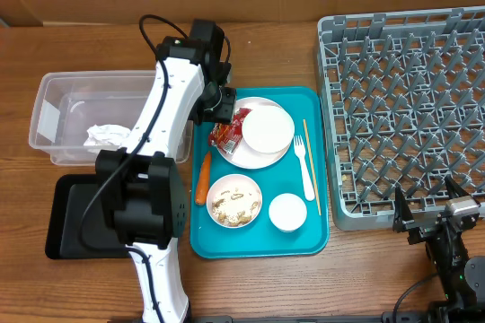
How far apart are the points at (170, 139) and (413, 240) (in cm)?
43.9
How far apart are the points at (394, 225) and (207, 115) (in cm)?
40.5
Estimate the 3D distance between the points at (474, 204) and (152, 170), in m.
0.525
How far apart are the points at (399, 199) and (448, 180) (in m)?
0.104
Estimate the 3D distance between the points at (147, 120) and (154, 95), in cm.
4.6
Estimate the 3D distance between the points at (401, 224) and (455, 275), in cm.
11.4
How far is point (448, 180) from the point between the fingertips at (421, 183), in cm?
4.8
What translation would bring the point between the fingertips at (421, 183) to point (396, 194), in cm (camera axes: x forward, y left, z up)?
-0.9, 4.8, -1.9
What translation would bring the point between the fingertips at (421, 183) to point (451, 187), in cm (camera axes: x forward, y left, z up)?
-0.1, -5.4, -0.7
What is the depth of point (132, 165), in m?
0.519
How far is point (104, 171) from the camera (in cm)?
49.0
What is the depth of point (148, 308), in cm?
63.7
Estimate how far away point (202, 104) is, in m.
0.743
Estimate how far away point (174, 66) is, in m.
0.591
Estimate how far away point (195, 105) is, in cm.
75.6
